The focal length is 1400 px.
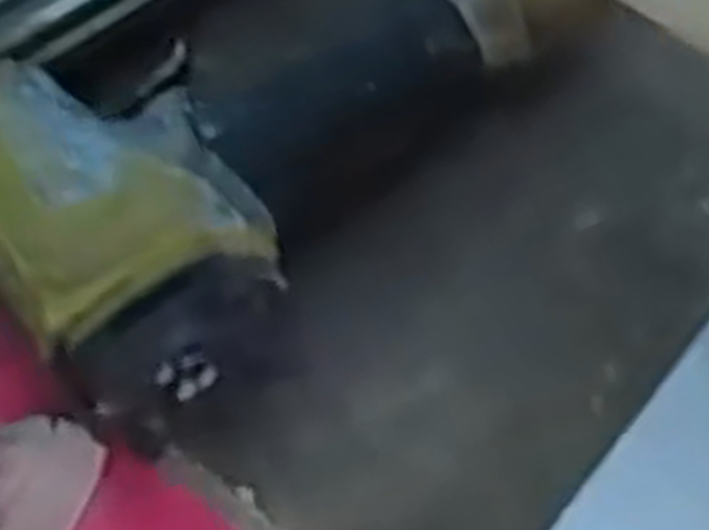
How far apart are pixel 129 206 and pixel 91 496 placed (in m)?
0.086

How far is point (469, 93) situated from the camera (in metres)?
0.421

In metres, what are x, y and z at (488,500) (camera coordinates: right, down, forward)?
(0.037, 0.064, 0.384)

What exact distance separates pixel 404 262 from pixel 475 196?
0.098 feet

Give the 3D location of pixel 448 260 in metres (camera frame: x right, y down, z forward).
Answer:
(0.027, -0.001, 0.407)

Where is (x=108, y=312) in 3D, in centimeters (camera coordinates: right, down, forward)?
(-5.9, 1.1, 34.6)

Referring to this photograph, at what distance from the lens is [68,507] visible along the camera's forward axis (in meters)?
0.387

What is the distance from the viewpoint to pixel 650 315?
40.1cm

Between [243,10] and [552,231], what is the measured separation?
0.392 ft

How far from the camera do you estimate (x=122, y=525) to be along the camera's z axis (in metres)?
0.385

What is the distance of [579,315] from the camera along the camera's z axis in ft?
1.319

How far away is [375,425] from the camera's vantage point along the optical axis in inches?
15.56

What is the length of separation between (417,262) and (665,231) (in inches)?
2.95

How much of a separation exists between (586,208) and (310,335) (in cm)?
9.1

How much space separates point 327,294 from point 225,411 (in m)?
0.043

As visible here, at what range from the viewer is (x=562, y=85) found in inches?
17.05

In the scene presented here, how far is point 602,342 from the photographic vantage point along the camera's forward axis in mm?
399

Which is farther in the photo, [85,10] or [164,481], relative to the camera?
[85,10]

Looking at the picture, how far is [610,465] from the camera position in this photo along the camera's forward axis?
0.366 meters
